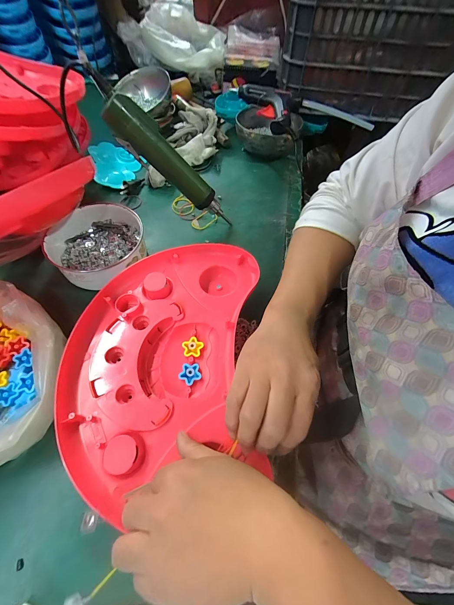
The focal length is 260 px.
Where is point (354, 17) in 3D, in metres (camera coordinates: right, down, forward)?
(0.232, -0.517, 0.471)

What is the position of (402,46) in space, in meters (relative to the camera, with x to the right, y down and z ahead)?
(0.321, -0.468, 0.474)

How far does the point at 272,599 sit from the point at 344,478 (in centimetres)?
17.3

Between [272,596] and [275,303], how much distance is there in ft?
0.752

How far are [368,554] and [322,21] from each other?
2.713 ft

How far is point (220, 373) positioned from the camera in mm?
317

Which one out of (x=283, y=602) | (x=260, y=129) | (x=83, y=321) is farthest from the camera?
(x=260, y=129)

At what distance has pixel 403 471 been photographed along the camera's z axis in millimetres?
179

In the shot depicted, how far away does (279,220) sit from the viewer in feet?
1.677

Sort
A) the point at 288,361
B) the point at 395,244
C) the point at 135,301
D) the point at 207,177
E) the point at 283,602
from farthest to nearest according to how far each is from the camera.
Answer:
1. the point at 207,177
2. the point at 135,301
3. the point at 288,361
4. the point at 395,244
5. the point at 283,602

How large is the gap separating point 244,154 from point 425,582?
758mm

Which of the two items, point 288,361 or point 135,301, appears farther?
point 135,301

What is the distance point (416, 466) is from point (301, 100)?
68.9cm

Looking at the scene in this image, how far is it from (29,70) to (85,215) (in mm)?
264

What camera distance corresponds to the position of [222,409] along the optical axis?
289mm

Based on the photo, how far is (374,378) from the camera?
21.0cm

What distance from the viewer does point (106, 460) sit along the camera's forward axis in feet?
0.805

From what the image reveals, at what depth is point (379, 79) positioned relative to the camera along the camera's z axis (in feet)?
1.685

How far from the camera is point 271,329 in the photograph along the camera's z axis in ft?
0.905

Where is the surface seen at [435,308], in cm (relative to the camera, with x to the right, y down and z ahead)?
(13.8, 0.4, 17.1)

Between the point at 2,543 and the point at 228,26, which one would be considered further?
the point at 228,26

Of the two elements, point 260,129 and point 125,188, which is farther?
point 260,129

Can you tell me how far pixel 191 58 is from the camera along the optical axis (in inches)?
25.23
